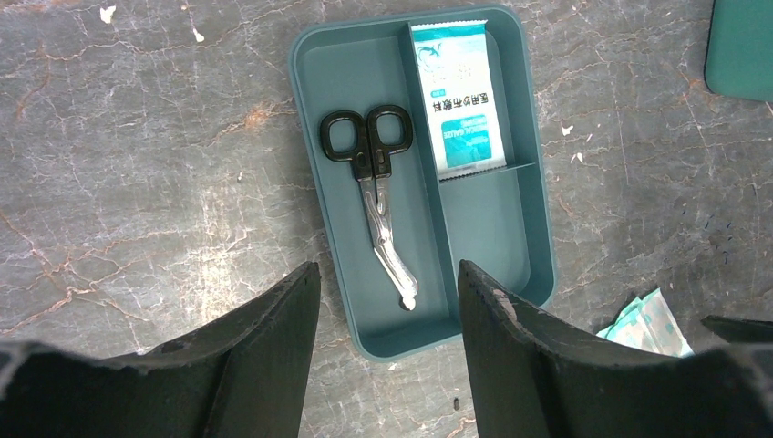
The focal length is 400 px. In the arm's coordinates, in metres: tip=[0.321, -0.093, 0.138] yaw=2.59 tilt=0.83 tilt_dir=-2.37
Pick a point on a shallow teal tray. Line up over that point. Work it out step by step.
Shallow teal tray: pixel (473, 218)
Where the gripper would land: (342, 232)
Gap right in the image ≈ 0.098 m
Gap up in the image ≈ 0.006 m
Image right, in the arm's axes = (cos(yaw), sin(yaw)) = (cos(2.59), sin(2.59)) = (-0.852, 0.524)
Image up, in the arm's axes = (-sin(yaw), cos(yaw)) = (-0.524, -0.852)
Move = gap right · image right + gap up · image up = 0.098 · (-0.852, 0.524) + 0.006 · (-0.524, -0.852) = (-0.087, 0.046) m
Target = tip + move = (0.321, -0.093) + (-0.087, 0.046) = (0.234, -0.047) m
Length of the move = √((-0.087)² + 0.046²) = 0.098 m
Already lined up (within 0.02 m)? 0.098 ≥ 0.02, so no
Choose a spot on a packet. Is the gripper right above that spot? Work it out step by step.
Packet: pixel (449, 43)
Where the gripper would land: (342, 232)
Gap right in the image ≈ 0.072 m
Gap up in the image ≈ 0.127 m
Image right, in the arm's axes = (cos(yaw), sin(yaw)) = (cos(2.59), sin(2.59)) = (-0.852, 0.524)
Image up, in the arm's axes = (-sin(yaw), cos(yaw)) = (-0.524, -0.852)
Move = gap right · image right + gap up · image up = 0.072 · (-0.852, 0.524) + 0.127 · (-0.524, -0.852) = (-0.128, -0.070) m
Target = tip + move = (0.321, -0.093) + (-0.128, -0.070) = (0.193, -0.163) m
Length of the move = √((-0.128)² + (-0.070)²) = 0.146 m
Lined up (within 0.02 m)? 0.146 ≥ 0.02, so no
